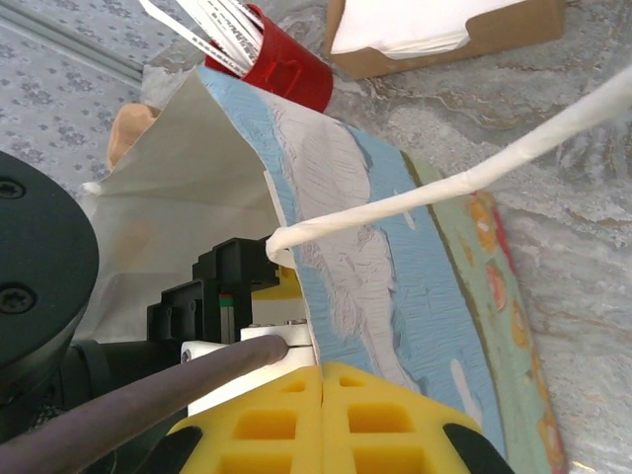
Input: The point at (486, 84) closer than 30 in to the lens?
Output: Yep
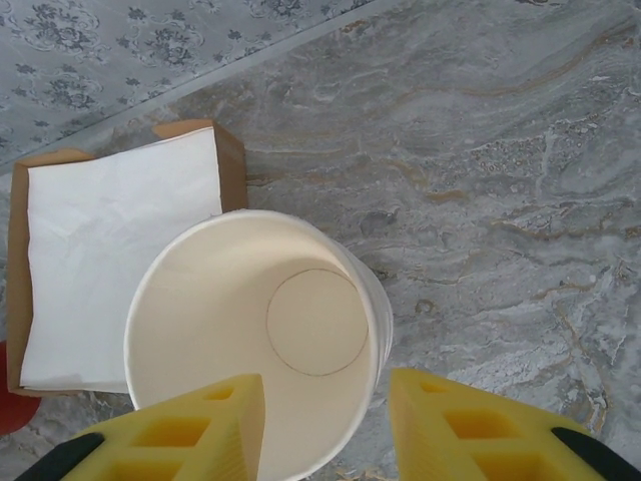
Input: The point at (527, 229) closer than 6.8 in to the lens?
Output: Nope
